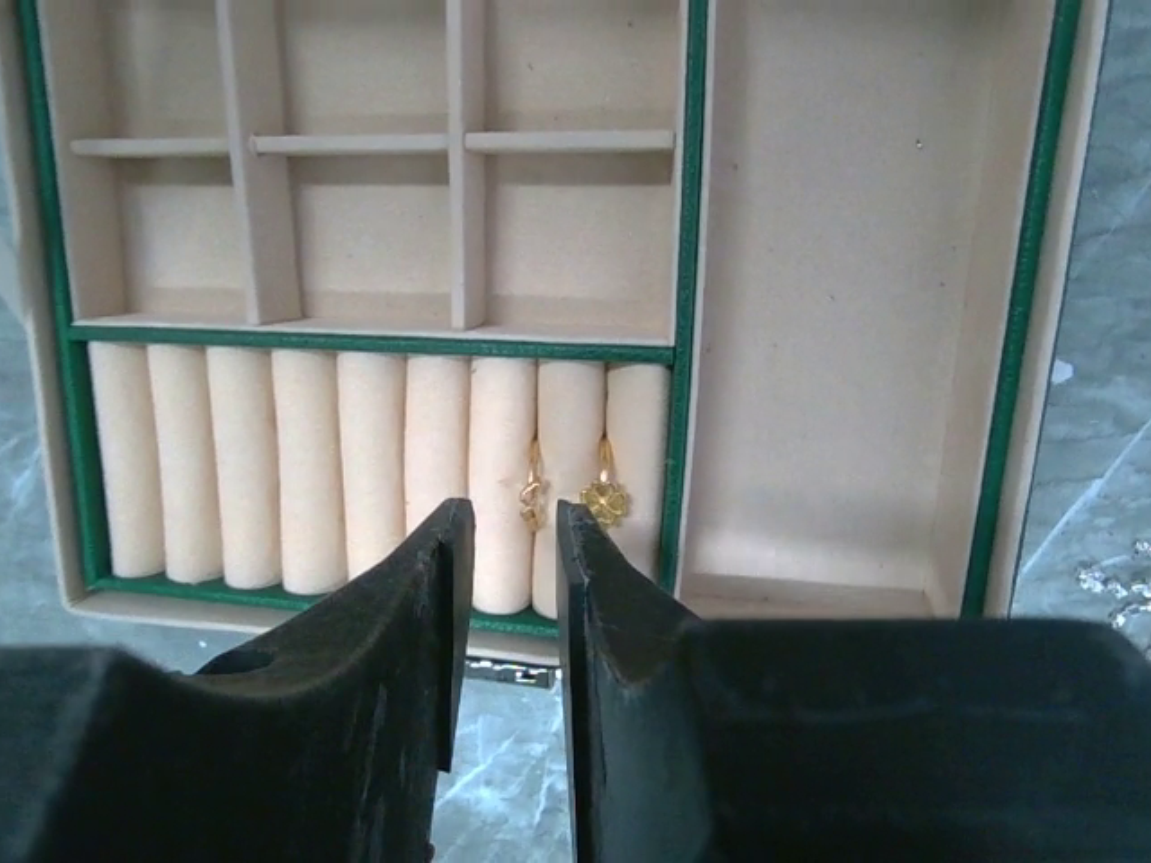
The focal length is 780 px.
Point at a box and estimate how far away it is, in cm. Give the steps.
Location: (729, 193)
Edge pixels: (29, 331), (1054, 331)
Apparent size = 1054 − 29 = 1025 px
Real size ≈ 22.3 cm
Distance = focal length × real size ÷ apparent size = 780 × 22.3 ÷ 1025 = 17.0 cm
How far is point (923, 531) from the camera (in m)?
0.182
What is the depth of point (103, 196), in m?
0.188
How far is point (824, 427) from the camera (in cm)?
18.1
